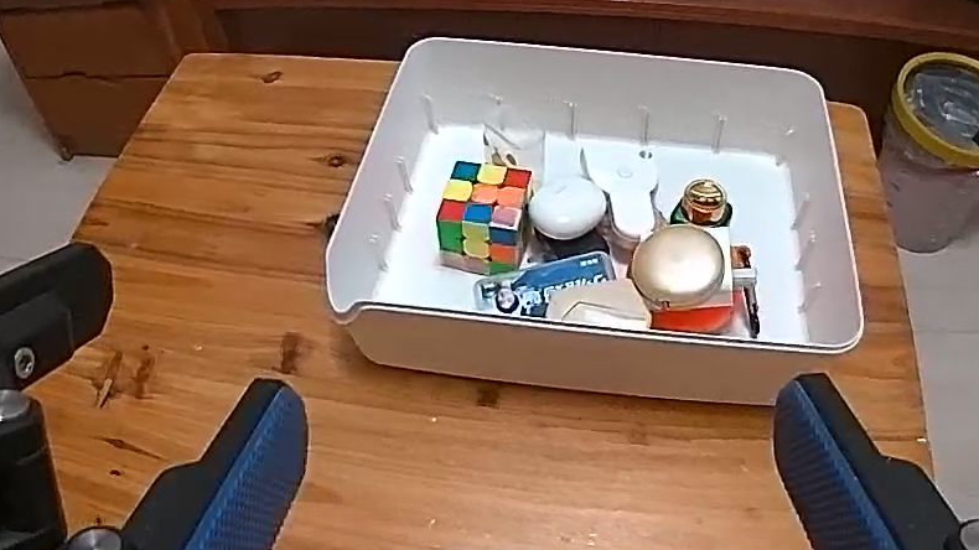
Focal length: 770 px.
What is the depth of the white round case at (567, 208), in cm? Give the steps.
Physical size ≈ 5.3 cm
Edge pixels: (532, 221), (605, 195)
Size in the image = sqrt((605 - 532)^2 + (221 - 195)^2) = 77 px
Depth = focal length * physical size / size in the image = 770 * 5.3 / 77 = 53.0 cm
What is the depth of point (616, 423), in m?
0.452
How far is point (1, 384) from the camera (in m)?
0.082
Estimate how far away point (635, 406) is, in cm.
45.9
